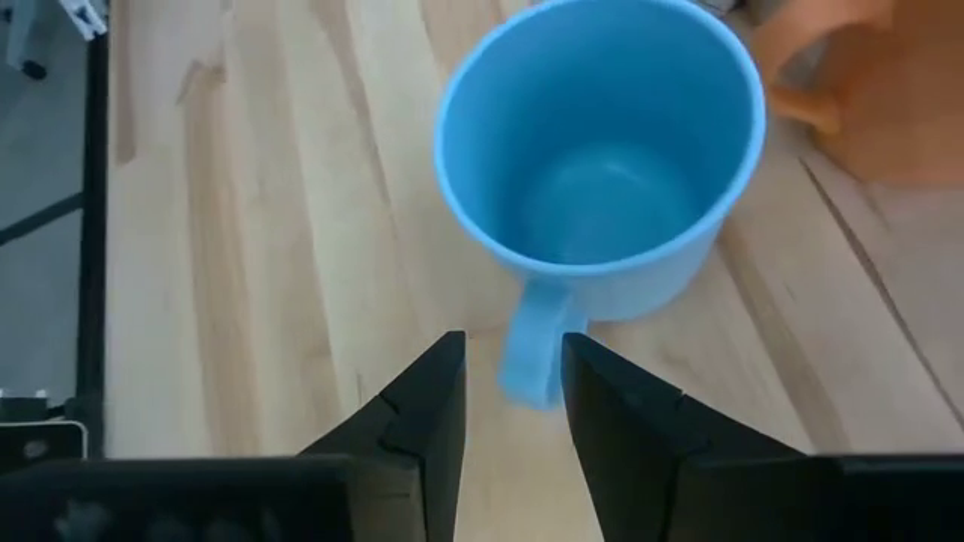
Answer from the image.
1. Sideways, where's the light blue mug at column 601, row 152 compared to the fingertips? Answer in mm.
right: 42
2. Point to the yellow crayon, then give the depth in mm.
no yellow crayon in this image
